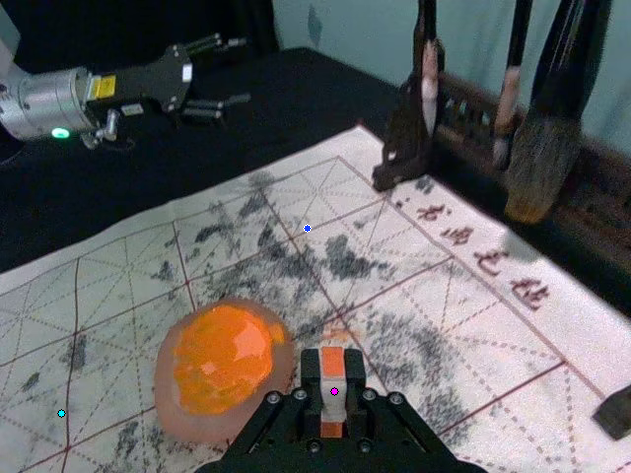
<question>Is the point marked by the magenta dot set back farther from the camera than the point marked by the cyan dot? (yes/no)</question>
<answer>no</answer>
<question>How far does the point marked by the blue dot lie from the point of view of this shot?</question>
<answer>About 36.0 centimetres.</answer>
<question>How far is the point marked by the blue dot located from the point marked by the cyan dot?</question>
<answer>23.3 centimetres</answer>
